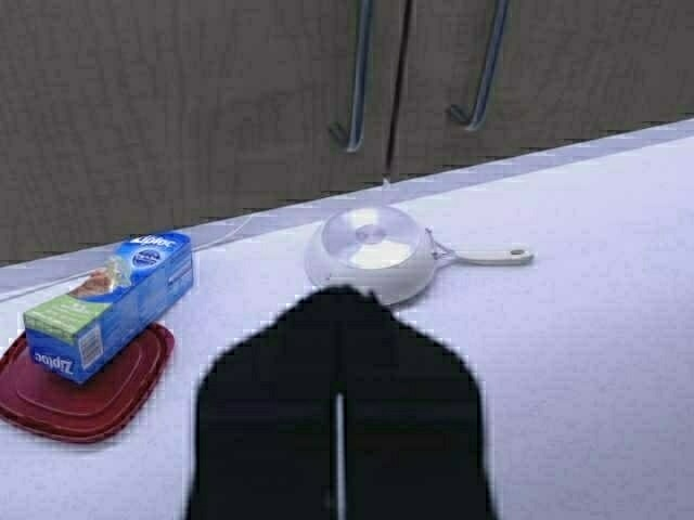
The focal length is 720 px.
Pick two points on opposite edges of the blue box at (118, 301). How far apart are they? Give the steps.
Actual size: about 19.0 cm
Opposite edges: (35, 361), (191, 250)
Size in pixels = sqrt((191 - 35)^2 + (361 - 250)^2) = 191 px
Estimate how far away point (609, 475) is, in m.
0.653
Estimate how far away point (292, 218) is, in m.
0.862
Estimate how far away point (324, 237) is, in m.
0.813
